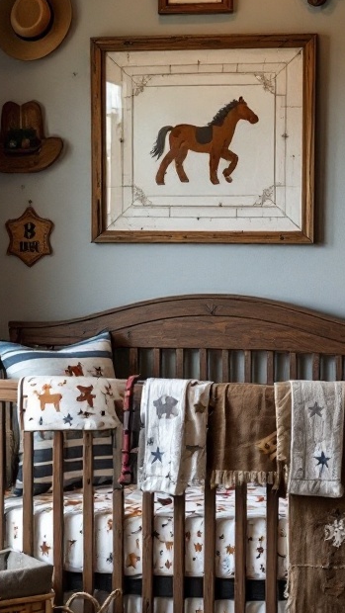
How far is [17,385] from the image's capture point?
2.68 metres

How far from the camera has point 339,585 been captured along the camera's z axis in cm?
251

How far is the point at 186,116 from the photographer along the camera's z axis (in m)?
3.51

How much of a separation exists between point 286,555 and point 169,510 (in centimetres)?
33

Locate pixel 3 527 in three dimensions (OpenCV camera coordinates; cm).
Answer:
(-45, 59, 278)

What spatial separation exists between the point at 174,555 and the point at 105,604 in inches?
8.5

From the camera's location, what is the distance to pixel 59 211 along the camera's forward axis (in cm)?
360

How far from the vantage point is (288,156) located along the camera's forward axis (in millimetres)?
3470

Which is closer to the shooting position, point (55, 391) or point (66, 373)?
point (55, 391)

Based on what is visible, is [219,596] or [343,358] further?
[343,358]

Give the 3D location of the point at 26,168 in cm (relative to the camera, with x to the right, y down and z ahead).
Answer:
(-50, -47, 359)

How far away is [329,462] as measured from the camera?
244 centimetres

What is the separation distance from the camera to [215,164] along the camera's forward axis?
3500 millimetres

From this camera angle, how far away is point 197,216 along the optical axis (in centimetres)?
352

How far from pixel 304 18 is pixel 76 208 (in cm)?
98

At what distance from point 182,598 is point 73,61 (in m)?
1.86

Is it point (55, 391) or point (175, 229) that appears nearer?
point (55, 391)

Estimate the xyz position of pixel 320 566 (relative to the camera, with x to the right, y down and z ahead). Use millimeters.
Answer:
(356, 624, 2510)

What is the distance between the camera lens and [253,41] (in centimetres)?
345

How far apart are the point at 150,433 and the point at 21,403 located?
358 millimetres

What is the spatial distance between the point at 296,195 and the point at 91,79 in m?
0.80
